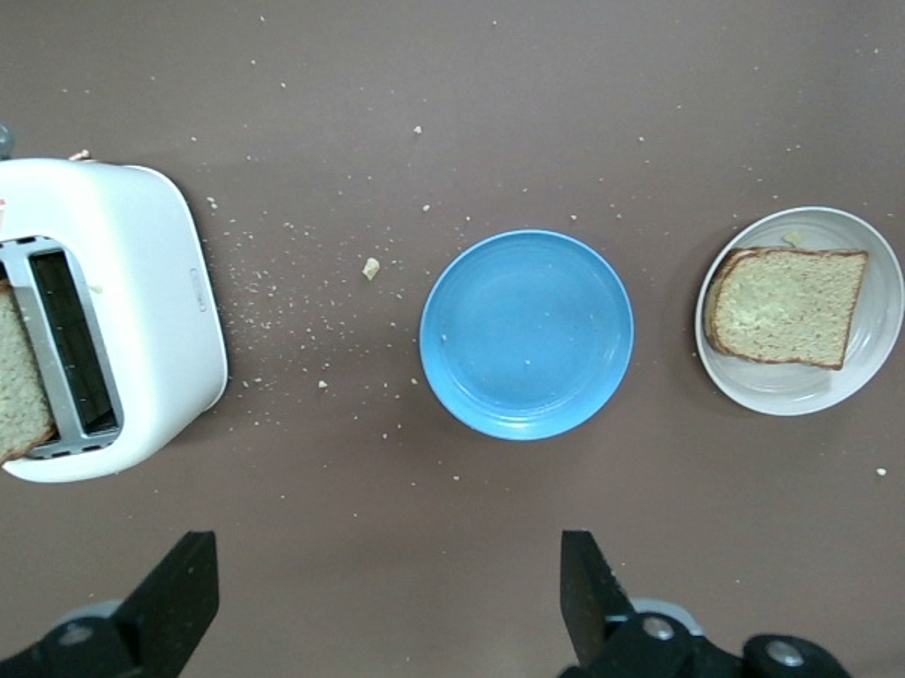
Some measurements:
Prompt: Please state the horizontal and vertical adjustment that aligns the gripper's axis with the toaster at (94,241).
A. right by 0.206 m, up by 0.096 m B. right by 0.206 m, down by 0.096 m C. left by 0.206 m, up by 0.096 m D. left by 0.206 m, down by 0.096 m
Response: C

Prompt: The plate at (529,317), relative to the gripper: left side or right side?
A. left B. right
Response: B

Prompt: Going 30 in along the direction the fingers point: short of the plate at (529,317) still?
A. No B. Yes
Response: A

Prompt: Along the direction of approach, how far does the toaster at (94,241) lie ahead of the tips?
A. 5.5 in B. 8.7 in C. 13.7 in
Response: B

